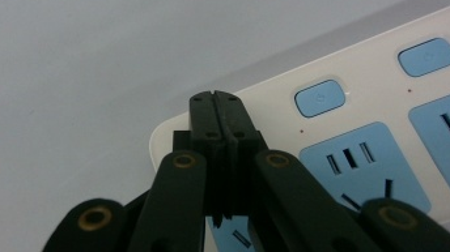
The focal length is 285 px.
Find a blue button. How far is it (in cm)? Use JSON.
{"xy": [319, 97], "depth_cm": 11.3}
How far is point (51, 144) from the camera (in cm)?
17.0
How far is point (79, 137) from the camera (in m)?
0.17
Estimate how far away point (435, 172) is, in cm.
9.9
